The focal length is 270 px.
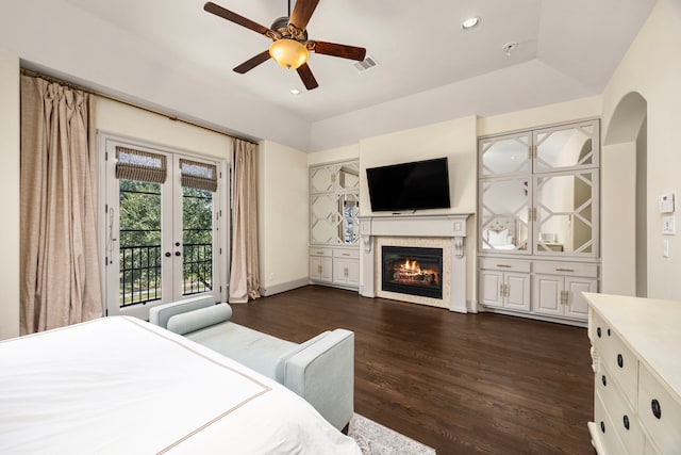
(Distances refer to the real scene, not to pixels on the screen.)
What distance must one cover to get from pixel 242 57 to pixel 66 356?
130 inches

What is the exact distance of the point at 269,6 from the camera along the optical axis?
97.5 inches

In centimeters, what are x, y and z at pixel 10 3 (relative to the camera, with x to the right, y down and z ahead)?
(-275, -186, 225)

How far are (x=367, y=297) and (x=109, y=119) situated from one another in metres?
4.55

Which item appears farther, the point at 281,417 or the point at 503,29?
the point at 503,29

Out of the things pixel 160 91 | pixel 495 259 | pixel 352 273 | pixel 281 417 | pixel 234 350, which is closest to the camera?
pixel 281 417

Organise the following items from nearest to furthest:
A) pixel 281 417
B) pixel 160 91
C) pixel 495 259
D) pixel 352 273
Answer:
pixel 281 417 < pixel 160 91 < pixel 495 259 < pixel 352 273

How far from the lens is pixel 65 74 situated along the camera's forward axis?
109 inches

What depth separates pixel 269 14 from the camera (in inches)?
101

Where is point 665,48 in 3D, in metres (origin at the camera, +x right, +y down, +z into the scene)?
(2.21, -1.21, 1.83)

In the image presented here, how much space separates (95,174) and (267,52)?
259cm

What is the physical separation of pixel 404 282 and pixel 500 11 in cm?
375

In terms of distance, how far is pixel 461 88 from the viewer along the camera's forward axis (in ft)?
12.4

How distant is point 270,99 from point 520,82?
11.7ft

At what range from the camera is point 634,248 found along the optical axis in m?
3.14

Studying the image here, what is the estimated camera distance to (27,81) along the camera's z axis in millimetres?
2709

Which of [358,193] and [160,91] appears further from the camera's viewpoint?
[358,193]

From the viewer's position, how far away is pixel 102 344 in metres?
1.36

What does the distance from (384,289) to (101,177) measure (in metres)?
4.44

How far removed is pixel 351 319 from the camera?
12.4 feet

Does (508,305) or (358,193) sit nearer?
(508,305)

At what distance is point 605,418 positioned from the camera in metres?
1.35

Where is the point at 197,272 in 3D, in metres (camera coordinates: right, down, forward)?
(-2.31, 0.72, 4.35)
